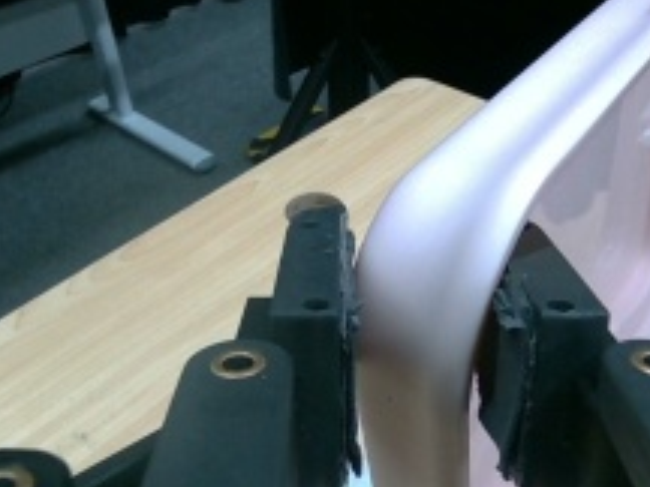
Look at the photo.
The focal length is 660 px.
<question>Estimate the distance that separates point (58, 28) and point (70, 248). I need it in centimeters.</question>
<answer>58.1</answer>
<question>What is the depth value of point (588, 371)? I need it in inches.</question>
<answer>3.2</answer>
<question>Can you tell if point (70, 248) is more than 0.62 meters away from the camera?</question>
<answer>Yes</answer>
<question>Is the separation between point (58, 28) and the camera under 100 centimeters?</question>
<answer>No</answer>
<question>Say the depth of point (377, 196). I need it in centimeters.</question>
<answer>55.4</answer>
